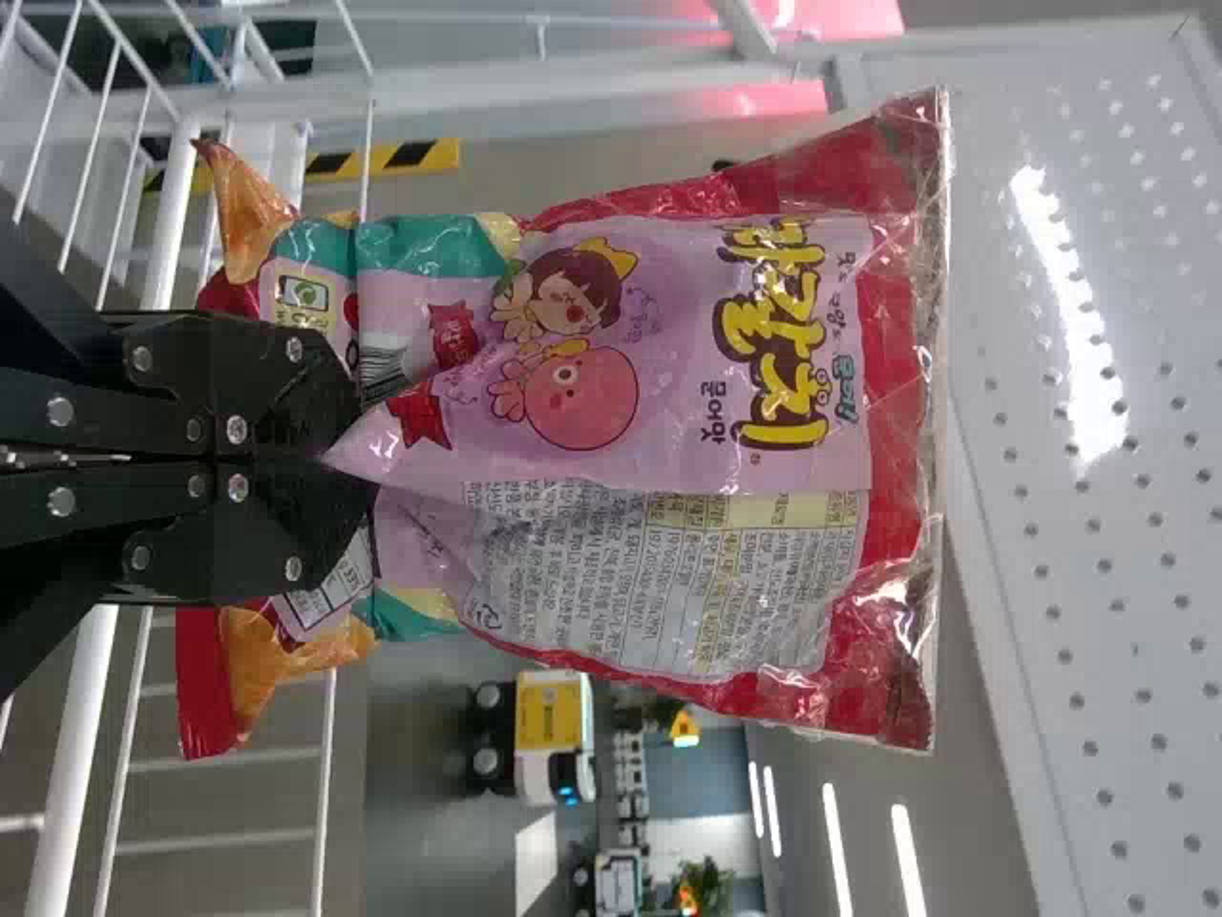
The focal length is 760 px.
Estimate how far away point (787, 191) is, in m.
0.203
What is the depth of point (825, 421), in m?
0.176
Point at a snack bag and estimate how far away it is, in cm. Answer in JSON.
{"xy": [652, 449], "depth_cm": 16.6}
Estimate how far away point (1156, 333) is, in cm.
32.6
